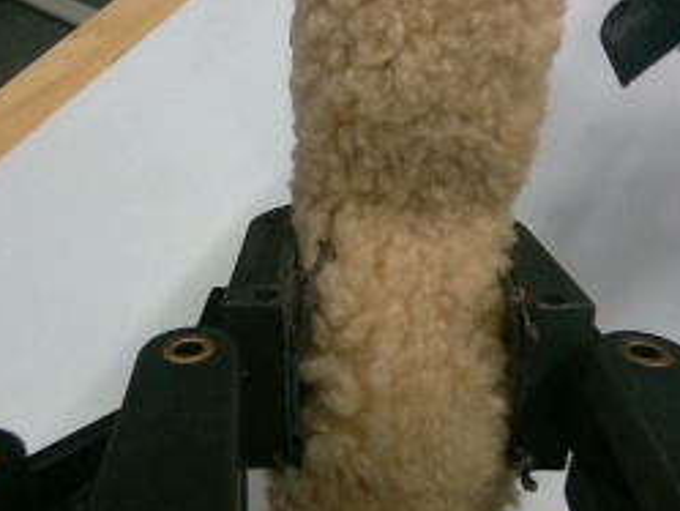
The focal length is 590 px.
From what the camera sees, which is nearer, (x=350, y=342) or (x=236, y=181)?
(x=350, y=342)

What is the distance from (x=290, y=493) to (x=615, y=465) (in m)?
0.04

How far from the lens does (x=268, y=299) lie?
0.08 meters

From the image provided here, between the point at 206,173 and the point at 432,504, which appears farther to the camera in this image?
the point at 206,173

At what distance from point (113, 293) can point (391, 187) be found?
25.1 centimetres

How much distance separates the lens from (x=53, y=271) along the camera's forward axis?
0.31m

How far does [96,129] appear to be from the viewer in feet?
1.23

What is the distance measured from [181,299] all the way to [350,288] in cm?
22.6

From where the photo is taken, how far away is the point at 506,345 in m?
0.08

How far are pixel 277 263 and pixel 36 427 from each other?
23.2 cm

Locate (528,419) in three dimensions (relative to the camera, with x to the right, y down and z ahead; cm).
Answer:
(2.5, 2.2, 8.1)

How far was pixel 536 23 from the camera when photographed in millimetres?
80

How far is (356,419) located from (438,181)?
0.04 meters

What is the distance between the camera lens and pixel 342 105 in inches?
3.20

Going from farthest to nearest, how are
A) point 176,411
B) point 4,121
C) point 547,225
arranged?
point 4,121, point 547,225, point 176,411

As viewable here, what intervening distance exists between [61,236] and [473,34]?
11.93 inches

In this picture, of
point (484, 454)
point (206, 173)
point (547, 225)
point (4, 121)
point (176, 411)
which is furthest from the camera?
point (4, 121)

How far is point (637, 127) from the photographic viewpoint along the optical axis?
33.1 centimetres

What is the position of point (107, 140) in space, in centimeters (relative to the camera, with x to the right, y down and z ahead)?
(-14.6, -7.2, 36.8)

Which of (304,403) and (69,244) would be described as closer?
(304,403)

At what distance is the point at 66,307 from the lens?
29.9 cm

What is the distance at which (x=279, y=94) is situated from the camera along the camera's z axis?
37.6 centimetres

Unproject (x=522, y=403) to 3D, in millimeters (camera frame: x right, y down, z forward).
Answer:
(25, 20, 81)
